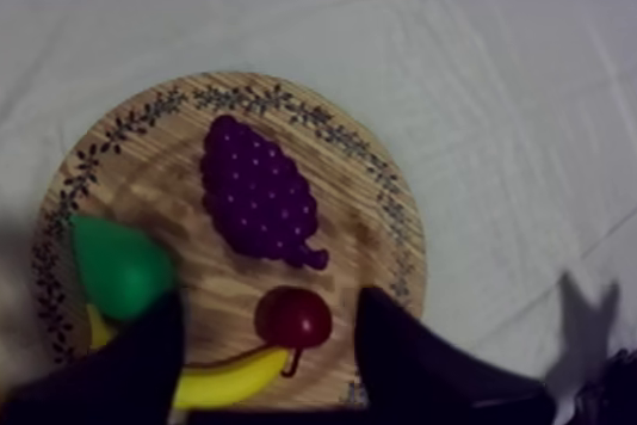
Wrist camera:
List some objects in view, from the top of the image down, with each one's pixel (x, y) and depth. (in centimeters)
round wooden plate: [136, 166]; 35.9 cm
purple grape toy: [257, 197]; 32.6 cm
green plastic toy: [123, 271]; 29.7 cm
red cherry toy: [297, 319]; 32.8 cm
yellow banana toy: [229, 383]; 32.1 cm

